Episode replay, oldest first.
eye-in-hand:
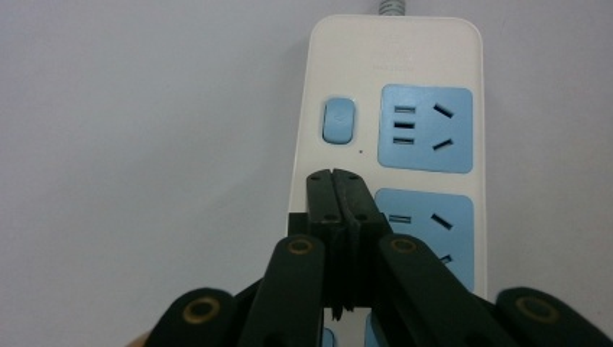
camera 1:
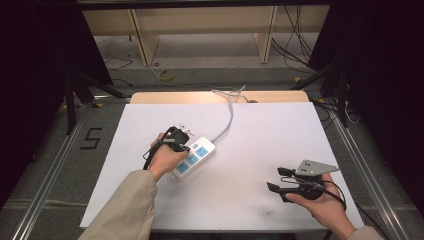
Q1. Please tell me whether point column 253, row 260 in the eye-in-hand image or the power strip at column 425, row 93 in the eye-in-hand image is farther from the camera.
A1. point column 253, row 260 in the eye-in-hand image

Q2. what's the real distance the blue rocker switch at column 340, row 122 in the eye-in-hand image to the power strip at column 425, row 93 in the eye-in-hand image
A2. 3.6cm

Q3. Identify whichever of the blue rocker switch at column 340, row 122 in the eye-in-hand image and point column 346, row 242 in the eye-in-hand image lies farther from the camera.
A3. the blue rocker switch at column 340, row 122 in the eye-in-hand image

